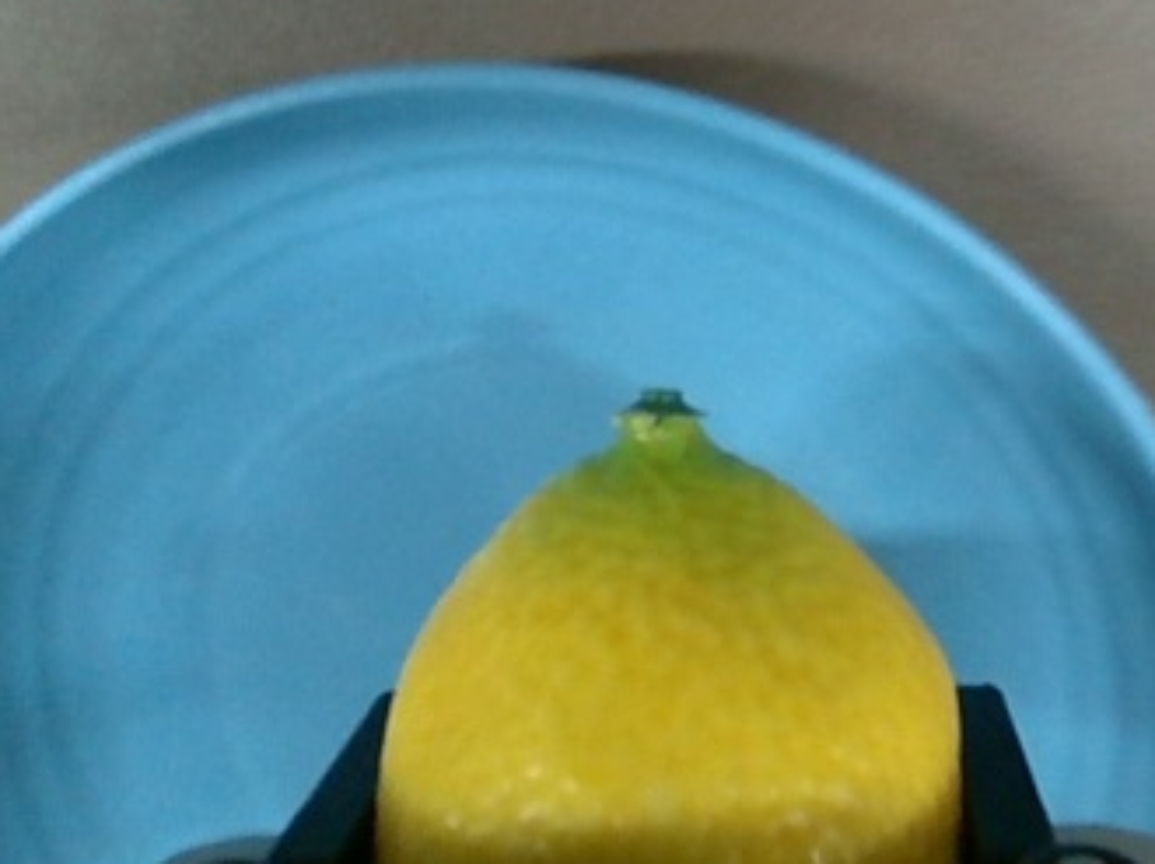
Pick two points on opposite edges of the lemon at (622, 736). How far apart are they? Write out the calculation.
Real size ≈ 5.5 cm
Opposite edges: (386, 736), (957, 736)
Apparent size = 957 − 386 = 571 px
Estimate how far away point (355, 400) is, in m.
0.19
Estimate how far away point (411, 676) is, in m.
0.14
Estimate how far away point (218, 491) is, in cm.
19.5
